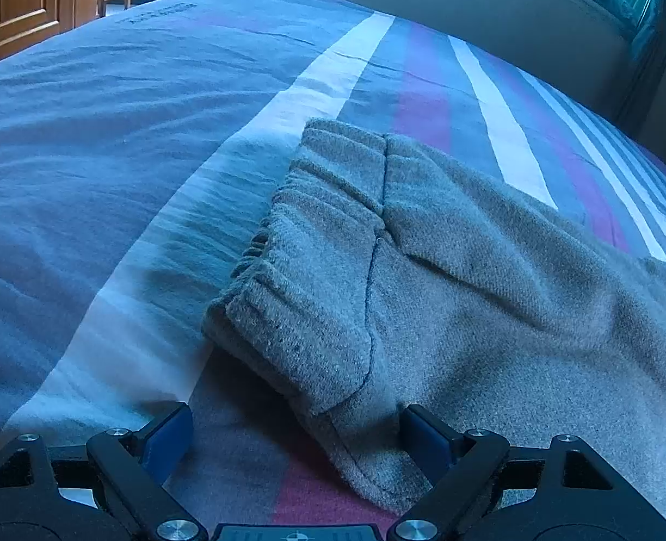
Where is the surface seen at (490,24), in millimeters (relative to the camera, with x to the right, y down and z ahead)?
(682, -1059, 1410)

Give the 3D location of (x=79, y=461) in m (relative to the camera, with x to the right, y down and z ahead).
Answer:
(-0.058, 0.043, 0.073)

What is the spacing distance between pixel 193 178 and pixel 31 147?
0.365 feet

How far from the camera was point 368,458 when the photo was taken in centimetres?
11.8

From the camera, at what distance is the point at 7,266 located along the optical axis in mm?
132

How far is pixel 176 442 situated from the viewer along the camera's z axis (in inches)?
4.19

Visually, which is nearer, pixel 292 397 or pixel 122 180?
pixel 292 397

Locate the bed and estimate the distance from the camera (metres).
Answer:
[53,185], 0.173 metres

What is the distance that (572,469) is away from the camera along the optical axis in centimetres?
7.9

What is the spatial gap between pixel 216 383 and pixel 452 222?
0.404 feet

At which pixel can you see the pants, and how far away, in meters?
(434,288), 0.166 meters

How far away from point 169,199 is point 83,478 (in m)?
0.143

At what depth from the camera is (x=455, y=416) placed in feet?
0.449

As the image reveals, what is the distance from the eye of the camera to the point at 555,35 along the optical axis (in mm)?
1386

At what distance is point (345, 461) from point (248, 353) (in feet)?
0.150

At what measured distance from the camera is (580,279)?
18.7cm

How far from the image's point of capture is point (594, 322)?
0.174m

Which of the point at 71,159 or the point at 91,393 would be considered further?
the point at 71,159

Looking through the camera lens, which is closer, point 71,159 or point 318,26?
point 71,159
